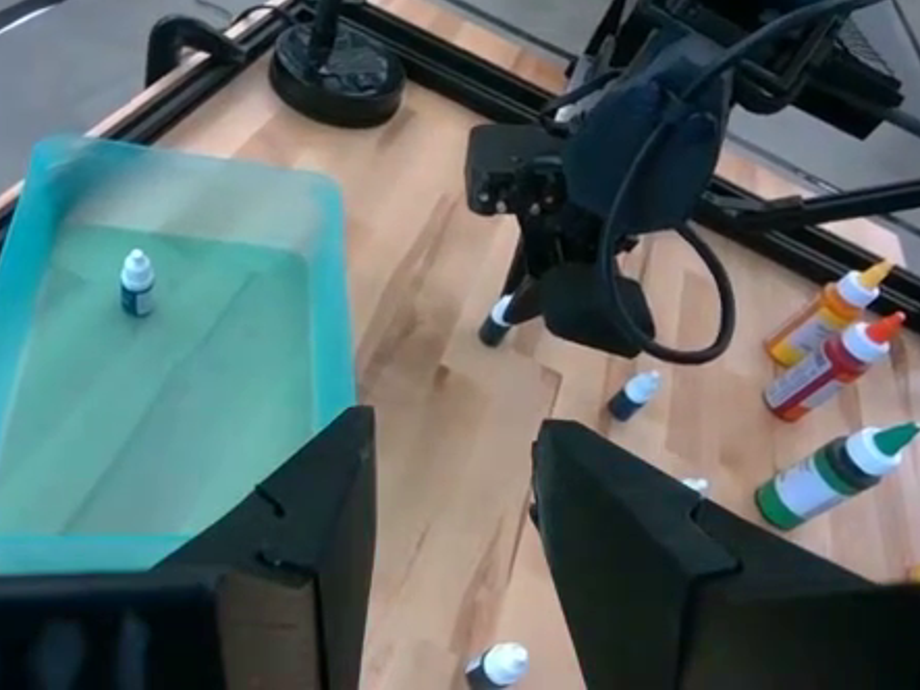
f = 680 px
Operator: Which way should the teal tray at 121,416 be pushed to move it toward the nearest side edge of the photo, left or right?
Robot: left
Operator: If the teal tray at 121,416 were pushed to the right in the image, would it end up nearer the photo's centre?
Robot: yes
